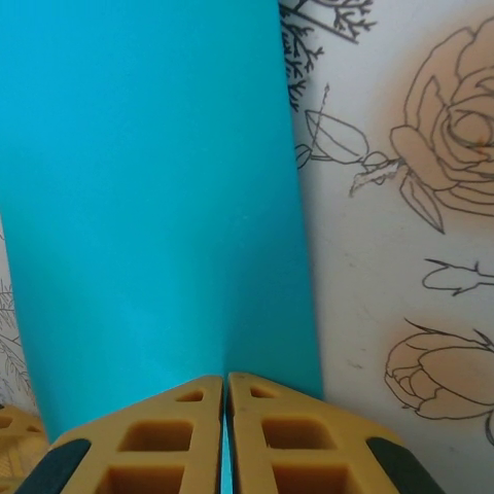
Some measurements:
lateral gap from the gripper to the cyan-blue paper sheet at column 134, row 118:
0.8in left
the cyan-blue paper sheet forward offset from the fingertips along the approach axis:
0.8in
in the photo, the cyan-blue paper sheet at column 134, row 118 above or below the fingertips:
above
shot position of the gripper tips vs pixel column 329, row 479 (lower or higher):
higher
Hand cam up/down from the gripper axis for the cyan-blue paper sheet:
up
